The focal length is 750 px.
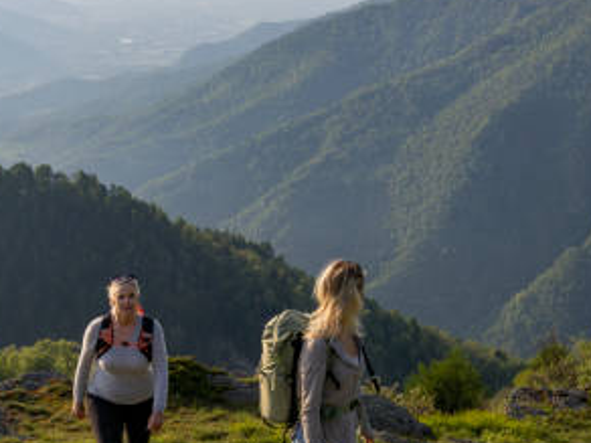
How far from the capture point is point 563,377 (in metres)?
36.3

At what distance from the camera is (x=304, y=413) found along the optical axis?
689cm

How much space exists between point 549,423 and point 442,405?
386 inches

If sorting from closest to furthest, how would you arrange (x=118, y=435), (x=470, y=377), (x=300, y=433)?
(x=300, y=433) → (x=118, y=435) → (x=470, y=377)

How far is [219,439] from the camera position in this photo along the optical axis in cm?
1609

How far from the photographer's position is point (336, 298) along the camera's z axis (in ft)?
22.6

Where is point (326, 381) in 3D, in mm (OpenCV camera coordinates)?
(308, 1533, 7111)

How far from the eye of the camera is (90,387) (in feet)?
32.1

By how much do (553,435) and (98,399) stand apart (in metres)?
12.4

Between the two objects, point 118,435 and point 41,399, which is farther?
point 41,399

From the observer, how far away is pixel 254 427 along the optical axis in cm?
1663

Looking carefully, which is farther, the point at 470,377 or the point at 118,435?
the point at 470,377

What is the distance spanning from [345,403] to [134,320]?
3608mm

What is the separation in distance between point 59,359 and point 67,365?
46.9 inches

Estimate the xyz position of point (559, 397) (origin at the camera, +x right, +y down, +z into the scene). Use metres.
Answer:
(7.60, 5.08, 20.71)

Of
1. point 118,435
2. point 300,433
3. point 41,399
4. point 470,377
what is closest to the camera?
point 300,433

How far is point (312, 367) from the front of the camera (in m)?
6.89

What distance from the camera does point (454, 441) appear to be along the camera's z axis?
16.6 m

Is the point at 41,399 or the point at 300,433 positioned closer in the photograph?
the point at 300,433

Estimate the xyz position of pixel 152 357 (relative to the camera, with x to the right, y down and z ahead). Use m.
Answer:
(-1.80, 1.75, 9.77)

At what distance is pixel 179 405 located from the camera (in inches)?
778

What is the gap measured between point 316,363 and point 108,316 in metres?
3.77

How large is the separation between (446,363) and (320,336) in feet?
83.0
